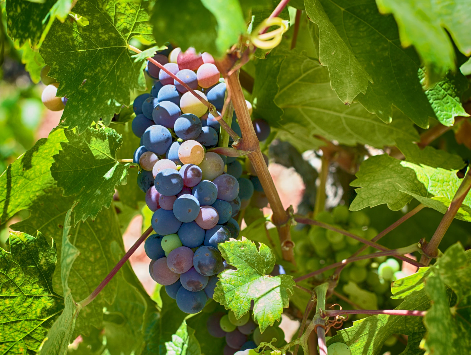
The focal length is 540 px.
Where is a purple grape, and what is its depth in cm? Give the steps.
Location: (193, 280)
Endpoints: (180, 276), (207, 284)
Apparent span = sqrt((207 - 180)**2 + (284 - 276)**2) = 28 px
Real span ~ 1.4 cm
Depth = focal length * real span / apparent span = 540 * 1.4 / 28 = 27.0 cm
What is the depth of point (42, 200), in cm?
33.1
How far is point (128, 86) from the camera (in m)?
0.286
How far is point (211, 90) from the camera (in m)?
0.290
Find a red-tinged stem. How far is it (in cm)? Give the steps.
Location: (353, 236)
Endpoints: (294, 216), (423, 265)
Apparent span = sqrt((423 - 294)**2 + (265 - 216)**2) = 138 px
Real span ~ 7.9 cm
Depth = focal length * real span / apparent span = 540 * 7.9 / 138 = 30.9 cm
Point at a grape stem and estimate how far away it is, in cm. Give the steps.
Location: (194, 94)
Endpoints: (129, 44), (239, 137)
Apparent span = sqrt((239 - 129)**2 + (137 - 44)**2) = 144 px
Real span ~ 7.0 cm
Depth = focal length * real span / apparent span = 540 * 7.0 / 144 = 26.2 cm
